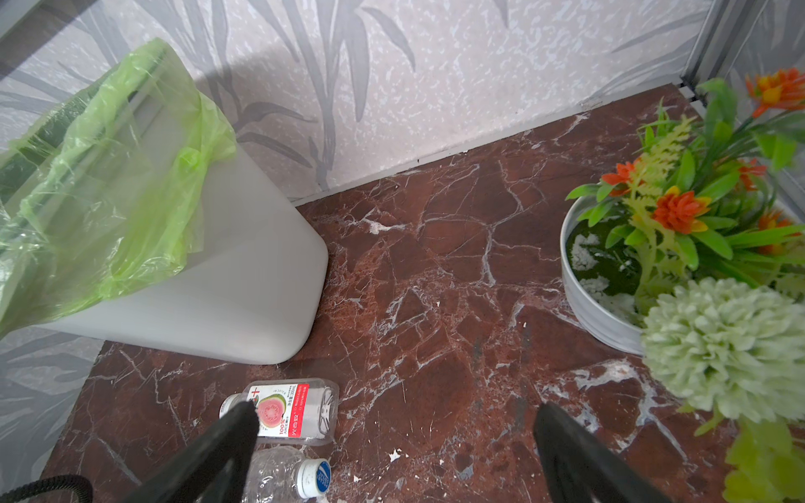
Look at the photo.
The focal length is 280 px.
After swapping the positions of the potted plant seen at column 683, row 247 and the guava-label bottle seen at column 294, row 404 in an editor, which side of the guava-label bottle seen at column 294, row 404 is the potted plant on, right or left? Left
Does a band rising from the image's bottom edge touch the potted plant before it touches the guava-label bottle seen at column 294, row 404? No
Should a hand pushing the potted plant toward the gripper rest on its right side, camera's view? Yes
